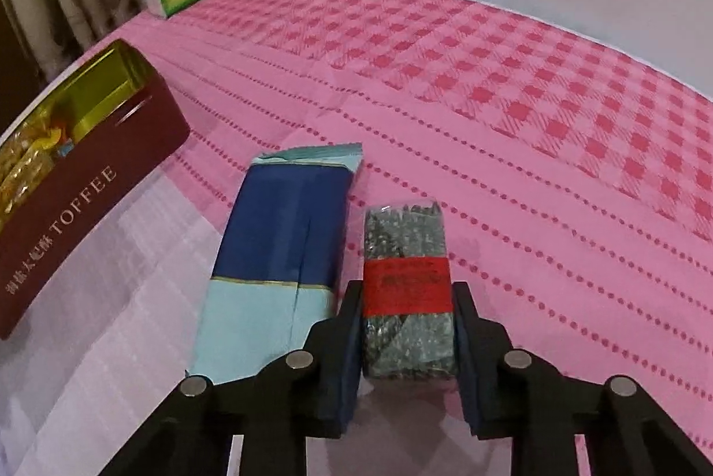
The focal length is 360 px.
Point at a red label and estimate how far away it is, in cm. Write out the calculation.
Position in the image: (397, 284)
Edge pixels: (363, 287), (451, 284)
Size in pixels = √((451 − 363)² + (287 − 284)²) = 88 px
True size ≈ 2.5 cm
Depth = focal length × true size ÷ size in pixels = 360 × 2.5 ÷ 88 = 10.2 cm
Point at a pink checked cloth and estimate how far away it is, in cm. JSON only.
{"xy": [634, 232], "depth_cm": 14.7}
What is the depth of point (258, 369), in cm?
10.4
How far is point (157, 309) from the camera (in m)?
0.133
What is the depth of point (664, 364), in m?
0.109
